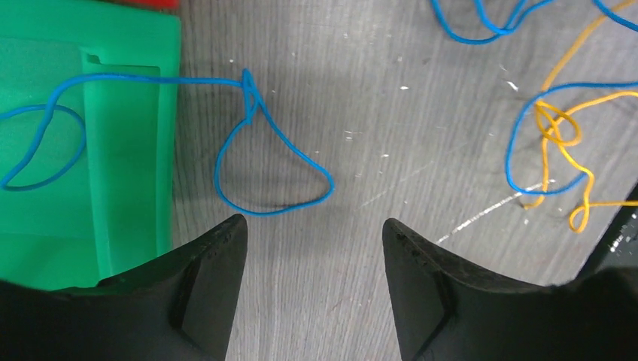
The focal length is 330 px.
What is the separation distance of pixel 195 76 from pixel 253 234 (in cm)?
8.5

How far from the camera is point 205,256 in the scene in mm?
96

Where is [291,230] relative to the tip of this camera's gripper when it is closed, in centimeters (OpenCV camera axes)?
(-1.3, 0.9, 3.0)

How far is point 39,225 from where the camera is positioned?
15.1 centimetres

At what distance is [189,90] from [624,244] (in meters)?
0.30

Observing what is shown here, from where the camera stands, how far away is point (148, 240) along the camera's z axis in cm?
12.5

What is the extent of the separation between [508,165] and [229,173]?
153mm

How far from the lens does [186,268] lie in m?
0.09

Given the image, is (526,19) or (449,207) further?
(449,207)

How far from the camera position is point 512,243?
0.704ft

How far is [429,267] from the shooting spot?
3.43 inches

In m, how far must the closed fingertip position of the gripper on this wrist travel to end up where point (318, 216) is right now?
0.03

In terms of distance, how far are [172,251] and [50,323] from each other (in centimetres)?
5.5

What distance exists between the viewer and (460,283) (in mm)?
71

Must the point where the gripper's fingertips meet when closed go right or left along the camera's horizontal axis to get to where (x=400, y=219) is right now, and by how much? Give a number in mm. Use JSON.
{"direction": "right", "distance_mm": 50}

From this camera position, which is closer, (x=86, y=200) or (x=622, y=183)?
(x=86, y=200)

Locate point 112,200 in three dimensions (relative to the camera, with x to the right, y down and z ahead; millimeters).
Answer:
(-69, 6, 108)

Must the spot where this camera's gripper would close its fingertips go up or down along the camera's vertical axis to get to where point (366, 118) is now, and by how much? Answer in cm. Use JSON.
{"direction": "up", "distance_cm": 4.9}

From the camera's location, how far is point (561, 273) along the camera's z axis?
238mm

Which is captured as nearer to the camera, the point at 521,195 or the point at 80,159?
the point at 80,159

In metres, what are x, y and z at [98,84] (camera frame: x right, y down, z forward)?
(-0.062, -0.028, 0.090)

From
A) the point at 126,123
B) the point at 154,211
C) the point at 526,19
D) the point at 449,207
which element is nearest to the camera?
the point at 126,123

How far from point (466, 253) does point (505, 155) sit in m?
0.07

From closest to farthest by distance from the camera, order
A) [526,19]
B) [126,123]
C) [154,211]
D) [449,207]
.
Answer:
1. [126,123]
2. [154,211]
3. [526,19]
4. [449,207]

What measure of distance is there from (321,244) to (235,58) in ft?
0.36

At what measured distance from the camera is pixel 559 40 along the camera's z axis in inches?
6.03

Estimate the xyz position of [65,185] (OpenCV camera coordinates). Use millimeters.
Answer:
(-114, 1, 145)
